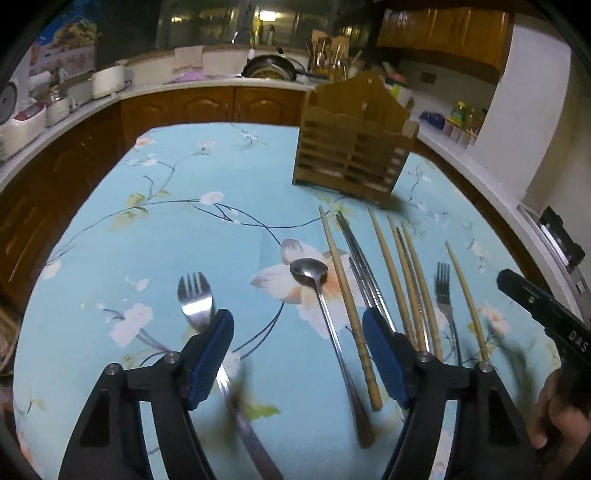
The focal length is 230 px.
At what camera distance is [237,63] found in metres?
1.114

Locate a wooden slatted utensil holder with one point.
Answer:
[355, 148]

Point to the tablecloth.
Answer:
[166, 222]

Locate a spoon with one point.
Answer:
(310, 275)

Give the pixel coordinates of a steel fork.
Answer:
[196,299]

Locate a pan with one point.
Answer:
(270, 68)
